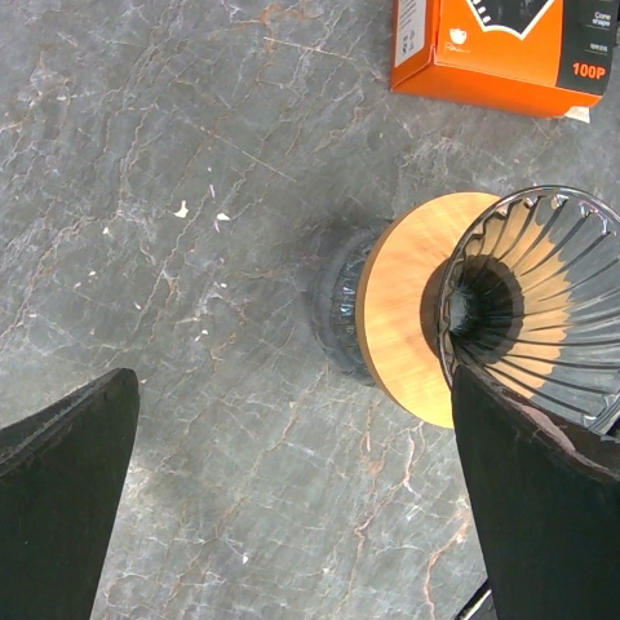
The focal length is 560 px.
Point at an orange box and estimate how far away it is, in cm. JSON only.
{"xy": [505, 54], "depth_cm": 33.7}
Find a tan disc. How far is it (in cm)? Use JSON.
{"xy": [413, 248], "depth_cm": 27.1}
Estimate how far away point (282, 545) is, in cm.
37.2
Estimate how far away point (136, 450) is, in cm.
34.1
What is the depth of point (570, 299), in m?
0.268
